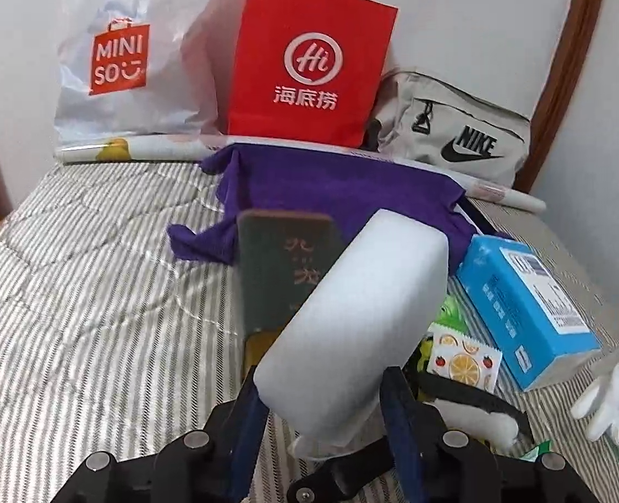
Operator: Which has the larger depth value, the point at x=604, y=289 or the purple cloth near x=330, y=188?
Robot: point at x=604, y=289
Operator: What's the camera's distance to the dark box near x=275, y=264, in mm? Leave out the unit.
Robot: 210
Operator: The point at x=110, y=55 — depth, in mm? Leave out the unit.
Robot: 332
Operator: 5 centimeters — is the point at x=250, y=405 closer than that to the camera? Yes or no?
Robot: no
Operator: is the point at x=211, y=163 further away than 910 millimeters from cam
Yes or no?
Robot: no
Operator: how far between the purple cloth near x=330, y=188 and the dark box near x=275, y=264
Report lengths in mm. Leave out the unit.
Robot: 256
